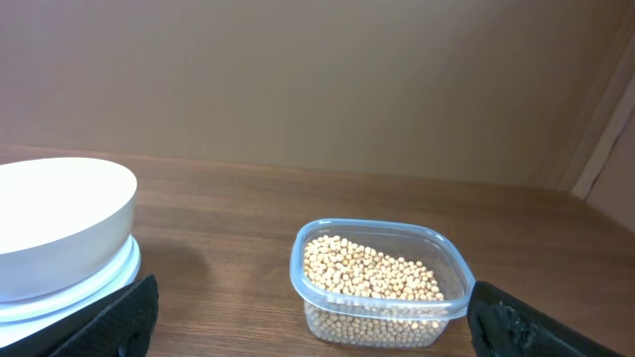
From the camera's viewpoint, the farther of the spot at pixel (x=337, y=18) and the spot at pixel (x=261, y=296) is the spot at pixel (x=337, y=18).
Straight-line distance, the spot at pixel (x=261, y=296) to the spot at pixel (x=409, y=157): 413 millimetres.
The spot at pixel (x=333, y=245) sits 323 millimetres from the camera.
